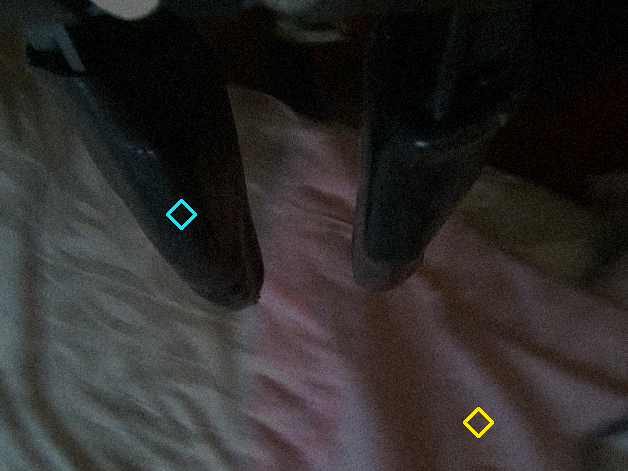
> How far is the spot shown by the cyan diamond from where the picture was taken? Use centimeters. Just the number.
6.2
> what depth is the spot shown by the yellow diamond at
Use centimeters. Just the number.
27.6
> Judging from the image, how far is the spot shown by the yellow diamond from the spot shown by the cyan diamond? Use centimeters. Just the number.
27.9
